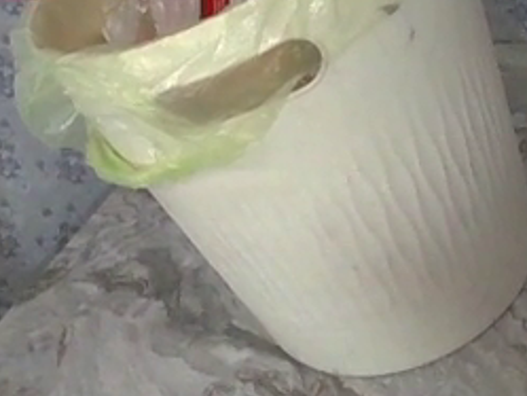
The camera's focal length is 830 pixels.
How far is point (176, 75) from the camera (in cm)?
39.3
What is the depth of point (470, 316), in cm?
54.0
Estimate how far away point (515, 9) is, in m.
0.747
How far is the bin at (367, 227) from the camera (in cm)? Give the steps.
Physical size ≈ 23.6 cm
Edge pixels: (88, 132), (496, 67)
Apparent size = √((496 - 88)² + (132 - 67)²) = 413 px
Distance from the camera = focal length × physical size / apparent size = 830 × 23.6 / 413 = 47.4 cm
